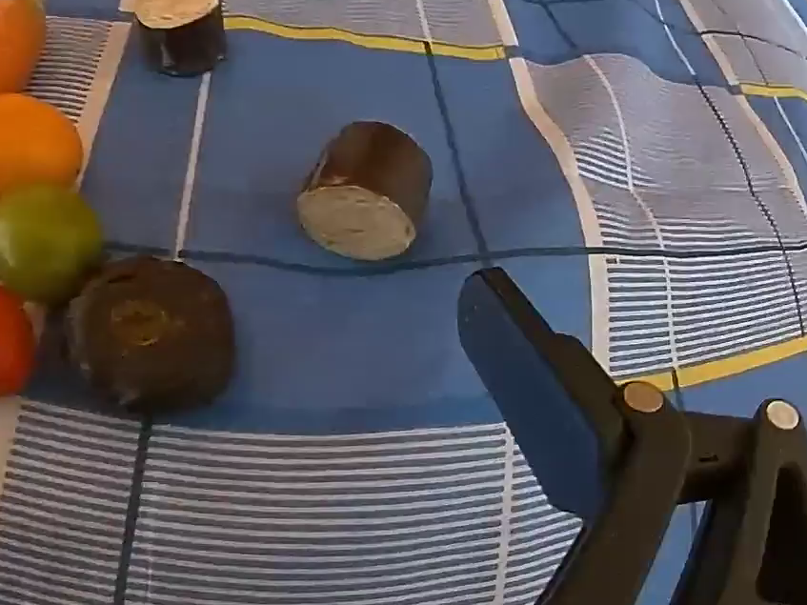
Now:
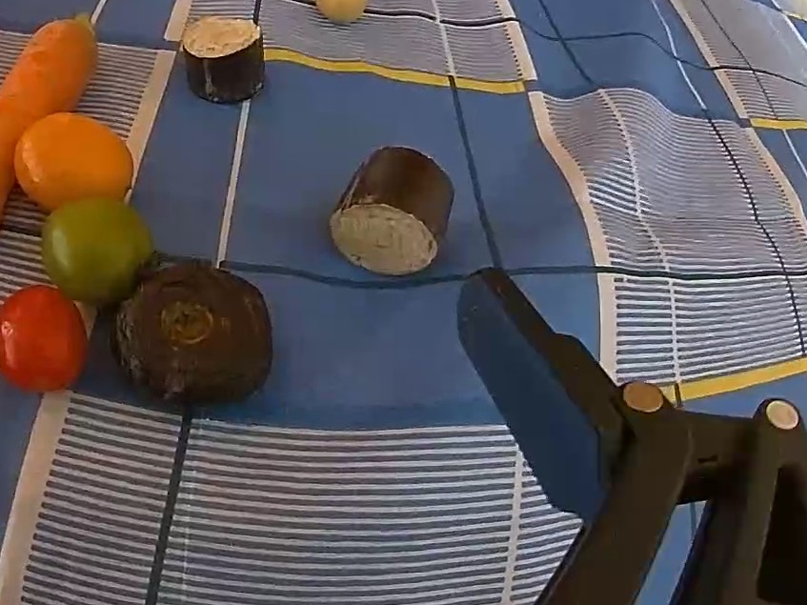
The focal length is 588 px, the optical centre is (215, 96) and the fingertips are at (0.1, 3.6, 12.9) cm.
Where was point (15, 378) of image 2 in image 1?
out of view
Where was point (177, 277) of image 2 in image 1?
[127, 272]
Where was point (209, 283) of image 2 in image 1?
[161, 278]
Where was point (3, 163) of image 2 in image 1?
out of view
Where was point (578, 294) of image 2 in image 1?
[569, 277]
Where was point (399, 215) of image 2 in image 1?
[372, 197]
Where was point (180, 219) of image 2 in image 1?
[135, 205]
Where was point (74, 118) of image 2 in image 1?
[18, 99]
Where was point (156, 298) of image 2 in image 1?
[105, 296]
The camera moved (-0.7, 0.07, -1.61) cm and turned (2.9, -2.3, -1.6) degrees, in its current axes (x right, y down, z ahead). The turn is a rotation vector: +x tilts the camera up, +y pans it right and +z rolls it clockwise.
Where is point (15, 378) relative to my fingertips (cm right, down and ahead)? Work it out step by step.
In image 1: out of view, so can't triangulate
Depth by eye ≈ 13.7 cm
Right of the camera ≈ -5.3 cm
Down from the camera ≈ 7.5 cm
From the fingertips = (right, down, depth) - fingertips = (-5.3, 7.5, 13.7) - (0.1, 3.6, 12.9) = (-5.4, 3.9, 0.8) cm
Is that point where the fingertips would close? no
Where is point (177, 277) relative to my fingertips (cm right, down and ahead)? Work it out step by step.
In image 1: (127, 272)
Lens distortion: small
Without the rotation = (127, 272) rotated by (-2.9, 2.3, 1.6) degrees = (144, 302)
Disparity in x = 144 - 177 = -33 px
Pixels from centre = 144 - 215 = -71 px
Depth = (focal length * move right - pixels from centre * move ahead) / disparity = (588 * (-0.7) - (-71) * (-1.61)) / (-33) = (-411.6 - 114.31) / (-33) = -525.91 / (-33) = 15.9 cm
Right of the camera ≈ -1.1 cm
Down from the camera ≈ 5.1 cm
From the fingertips = (right, down, depth) - fingertips = (-1.1, 5.1, 15.9) - (0.1, 3.6, 12.9) = (-1.2, 1.5, 3.0) cm
Is that point where the fingertips would close? no
